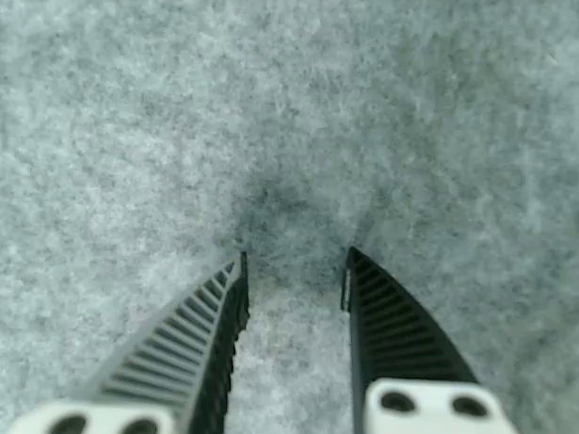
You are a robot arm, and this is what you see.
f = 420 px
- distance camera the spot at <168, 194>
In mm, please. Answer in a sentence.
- The depth is 112 millimetres.
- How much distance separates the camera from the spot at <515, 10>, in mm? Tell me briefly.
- 103 millimetres.
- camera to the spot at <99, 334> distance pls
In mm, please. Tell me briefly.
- Roughly 125 millimetres.
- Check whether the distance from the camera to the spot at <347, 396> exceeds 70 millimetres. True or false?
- True.
